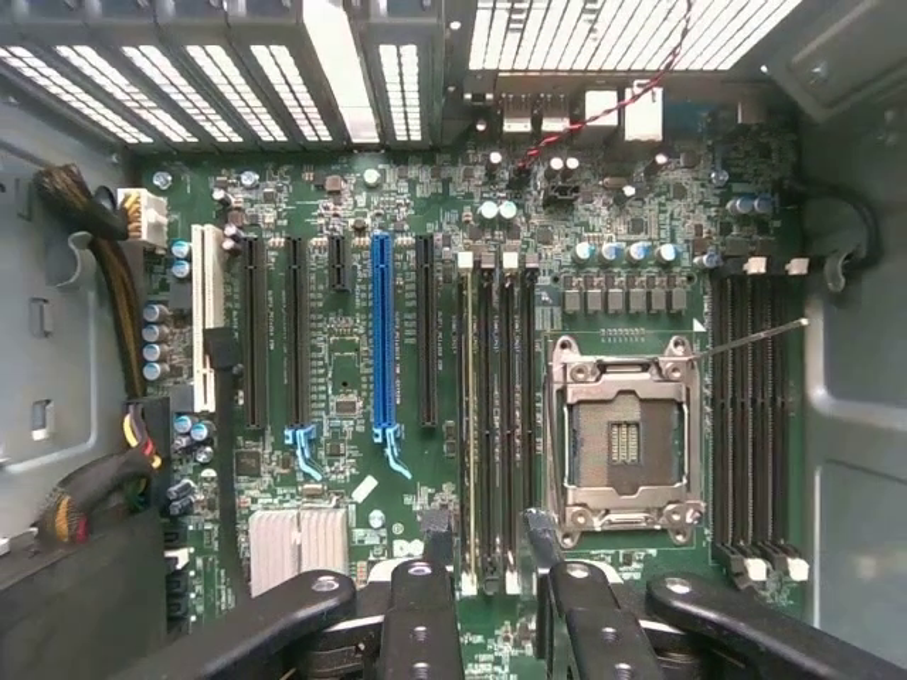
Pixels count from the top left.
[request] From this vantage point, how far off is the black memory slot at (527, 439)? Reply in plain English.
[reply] The photo places the black memory slot at (527, 439) at a depth of 26.9 cm.
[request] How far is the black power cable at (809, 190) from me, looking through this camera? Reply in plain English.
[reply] Looking through the camera, the black power cable at (809, 190) is about 26.1 cm away.
